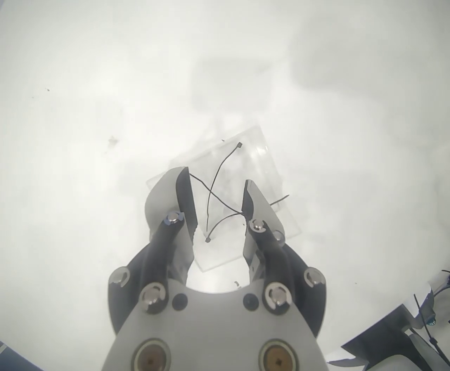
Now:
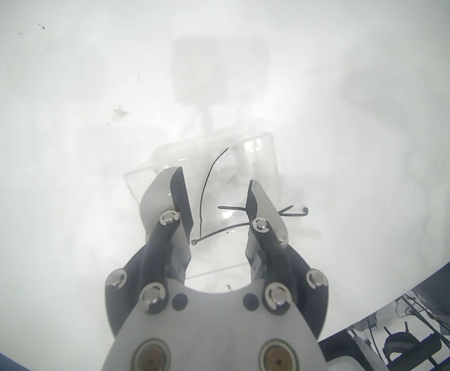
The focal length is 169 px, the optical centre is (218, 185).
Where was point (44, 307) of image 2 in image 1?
[80, 321]
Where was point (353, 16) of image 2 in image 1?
[287, 10]
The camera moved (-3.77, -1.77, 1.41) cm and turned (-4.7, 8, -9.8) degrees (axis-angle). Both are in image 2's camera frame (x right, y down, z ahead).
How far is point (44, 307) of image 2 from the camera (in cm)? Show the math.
In image 1: (80, 321)
Lens distortion: too large to triangulate
Depth by eye ≈ 19.8 cm
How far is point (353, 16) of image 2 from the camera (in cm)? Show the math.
In image 1: (287, 10)
Lens distortion: too large to triangulate
Depth by eye ≈ 11.2 cm
